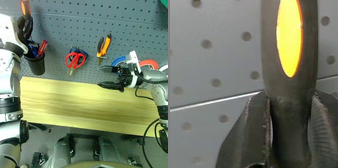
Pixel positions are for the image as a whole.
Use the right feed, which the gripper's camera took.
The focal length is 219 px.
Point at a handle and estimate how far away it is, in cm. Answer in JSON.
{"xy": [289, 55], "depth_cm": 8.2}
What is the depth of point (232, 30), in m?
0.15
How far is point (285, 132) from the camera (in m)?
0.09
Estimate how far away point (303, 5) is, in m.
0.08
